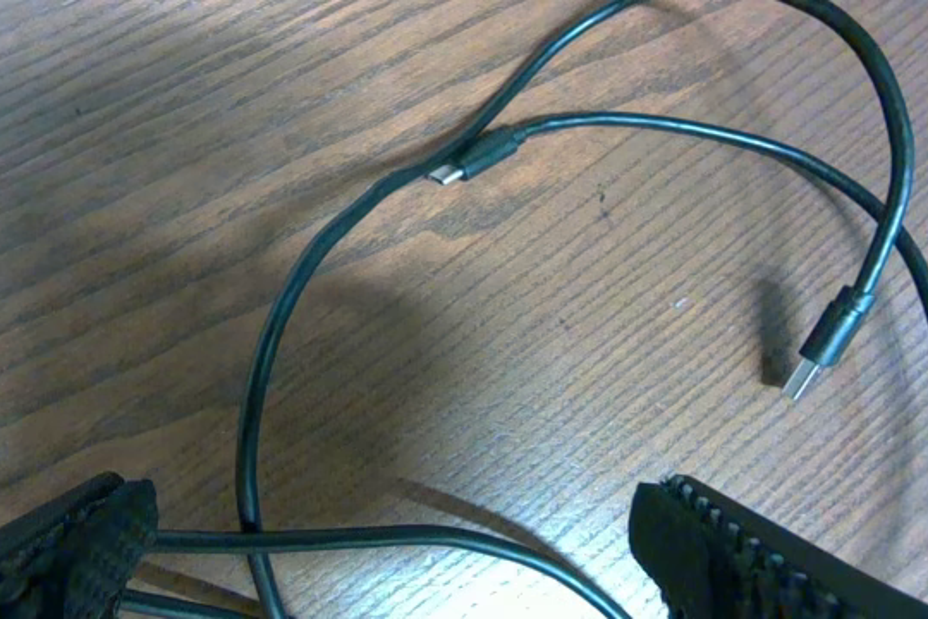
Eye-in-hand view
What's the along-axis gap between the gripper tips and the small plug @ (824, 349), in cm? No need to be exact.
approximately 7 centimeters
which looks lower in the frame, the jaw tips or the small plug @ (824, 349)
the jaw tips
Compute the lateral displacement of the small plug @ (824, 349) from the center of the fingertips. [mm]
right by 122 millimeters
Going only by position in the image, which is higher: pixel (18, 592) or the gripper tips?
the gripper tips
